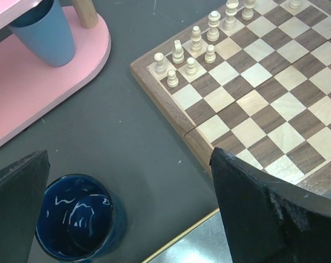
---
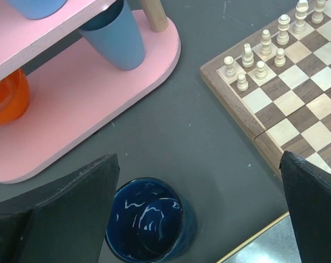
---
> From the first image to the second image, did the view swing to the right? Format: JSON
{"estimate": "no"}
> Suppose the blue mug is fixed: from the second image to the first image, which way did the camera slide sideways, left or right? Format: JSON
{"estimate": "right"}
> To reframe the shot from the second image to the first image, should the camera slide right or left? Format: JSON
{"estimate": "right"}
